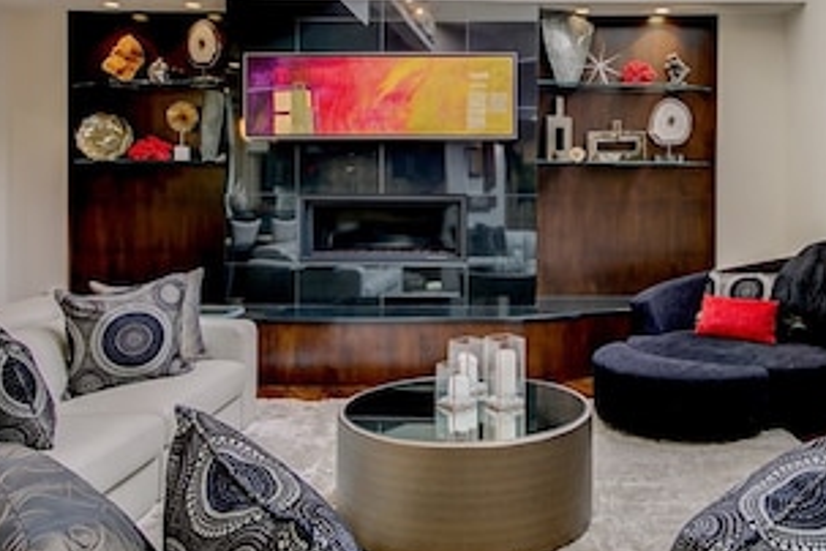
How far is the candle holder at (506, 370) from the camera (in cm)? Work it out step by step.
Opposite edges: (502, 333), (503, 409)
True size ≈ 28.6 cm
Apparent size = √((503 − 502)² + (409 − 333)²) = 76 px
Focal length ≈ 850 px
Depth = focal length × true size / apparent size = 850 × 28.6 / 76 = 319.9 cm
